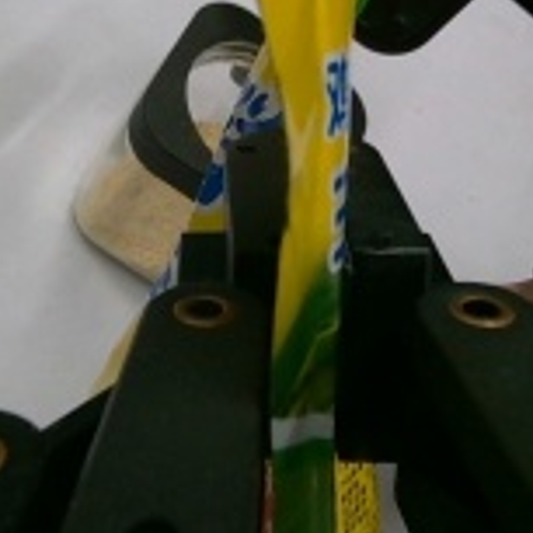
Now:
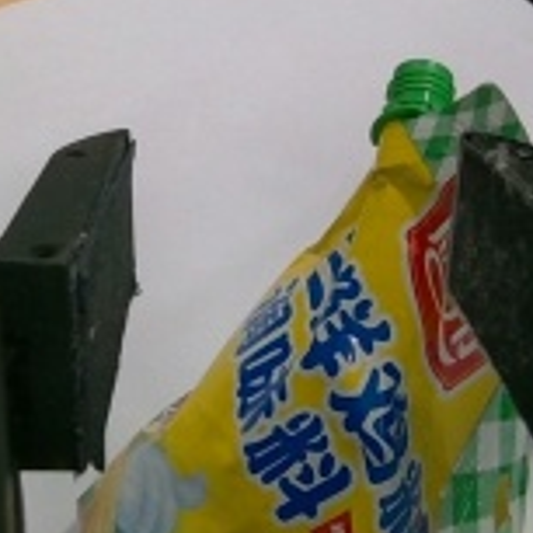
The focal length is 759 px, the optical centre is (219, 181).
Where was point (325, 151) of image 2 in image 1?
out of view
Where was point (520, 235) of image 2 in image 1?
on the gripper
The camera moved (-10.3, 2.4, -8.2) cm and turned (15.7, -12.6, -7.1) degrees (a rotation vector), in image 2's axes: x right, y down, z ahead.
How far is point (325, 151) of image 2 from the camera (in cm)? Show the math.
Match in image 1: out of view, so can't triangulate
Depth ≈ 41.9 cm
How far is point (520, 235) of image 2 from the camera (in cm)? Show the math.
Match in image 1: it moves with the camera, so can't triangulate
Depth ≈ 8.7 cm
